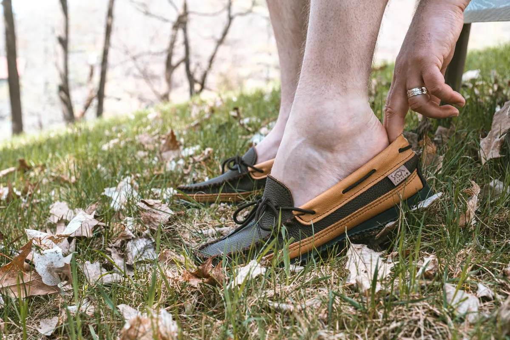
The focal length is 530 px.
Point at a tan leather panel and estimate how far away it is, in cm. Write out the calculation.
Position in the image: (357, 217)
Edge pixels: (268, 259), (420, 181)
Apparent size = √((420 - 268)² + (259 - 181)²) = 171 px
Real size ≈ 18.2 cm
Distance = focal length × real size / apparent size = 530 × 18.2 / 171 = 56.4 cm
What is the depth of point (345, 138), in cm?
57.3
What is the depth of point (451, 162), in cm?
64.9
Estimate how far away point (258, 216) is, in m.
0.575
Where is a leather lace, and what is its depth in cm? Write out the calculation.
Position in the image: (262, 209)
Edge pixels: (233, 214), (313, 210)
Apparent size = √((313 - 233)² + (214 - 210)²) = 80 px
Real size ≈ 8.6 cm
Distance = focal length × real size / apparent size = 530 × 8.6 / 80 = 57.0 cm
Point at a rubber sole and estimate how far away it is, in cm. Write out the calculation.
Position in the image: (368, 227)
Edge pixels: (293, 262), (432, 192)
Apparent size = √((432 - 293)² + (262 - 192)²) = 156 px
Real size ≈ 16.9 cm
Distance = focal length × real size / apparent size = 530 × 16.9 / 156 = 57.4 cm
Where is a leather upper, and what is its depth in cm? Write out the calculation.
Position in the image: (328, 206)
Edge pixels: (201, 256), (418, 166)
Apparent size = √((418 - 201)² + (256 - 166)²) = 235 px
Real size ≈ 25.1 cm
Distance = focal length × real size / apparent size = 530 × 25.1 / 235 = 56.6 cm
